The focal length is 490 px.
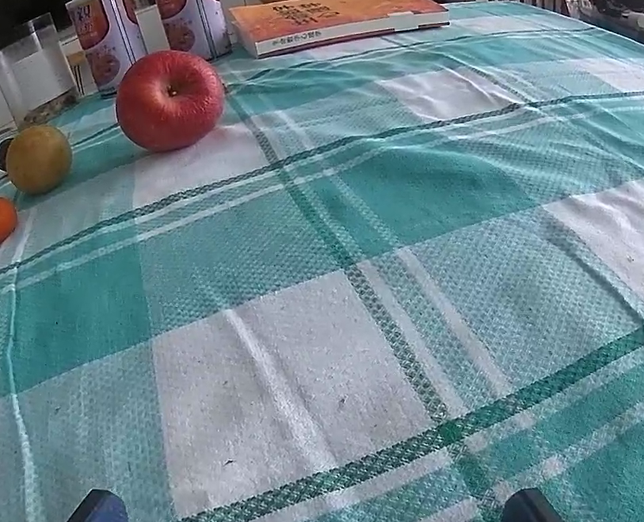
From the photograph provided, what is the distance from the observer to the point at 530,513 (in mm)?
89

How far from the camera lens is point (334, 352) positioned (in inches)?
6.02

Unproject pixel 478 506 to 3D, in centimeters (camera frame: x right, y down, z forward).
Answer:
(4.0, 6.0, 10.7)

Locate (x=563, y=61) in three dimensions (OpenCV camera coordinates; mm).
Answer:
(205, -183, 363)

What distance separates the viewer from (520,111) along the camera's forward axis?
11.03 inches

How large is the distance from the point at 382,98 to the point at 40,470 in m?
0.285

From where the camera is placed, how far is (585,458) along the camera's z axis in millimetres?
111

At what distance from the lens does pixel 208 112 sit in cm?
28.5

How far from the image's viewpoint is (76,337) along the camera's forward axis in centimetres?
17.9

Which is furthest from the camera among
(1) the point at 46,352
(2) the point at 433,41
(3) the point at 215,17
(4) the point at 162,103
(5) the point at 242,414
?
(3) the point at 215,17

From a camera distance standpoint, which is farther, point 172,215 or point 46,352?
point 172,215

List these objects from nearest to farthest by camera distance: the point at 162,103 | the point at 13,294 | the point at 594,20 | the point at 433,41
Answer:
the point at 13,294 → the point at 162,103 → the point at 433,41 → the point at 594,20

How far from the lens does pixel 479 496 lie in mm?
109

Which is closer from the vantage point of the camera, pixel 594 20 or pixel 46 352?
pixel 46 352

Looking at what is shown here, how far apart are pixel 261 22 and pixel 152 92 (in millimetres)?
253

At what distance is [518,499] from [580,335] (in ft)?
0.228

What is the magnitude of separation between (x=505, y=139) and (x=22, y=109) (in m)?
0.480

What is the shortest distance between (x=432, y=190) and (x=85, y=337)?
163 millimetres

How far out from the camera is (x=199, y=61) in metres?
0.281

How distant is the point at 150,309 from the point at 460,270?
0.120 meters

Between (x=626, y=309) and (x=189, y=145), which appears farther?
(x=189, y=145)

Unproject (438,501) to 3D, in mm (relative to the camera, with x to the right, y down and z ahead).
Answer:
(30, 60, 110)

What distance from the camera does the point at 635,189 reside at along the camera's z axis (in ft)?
0.678
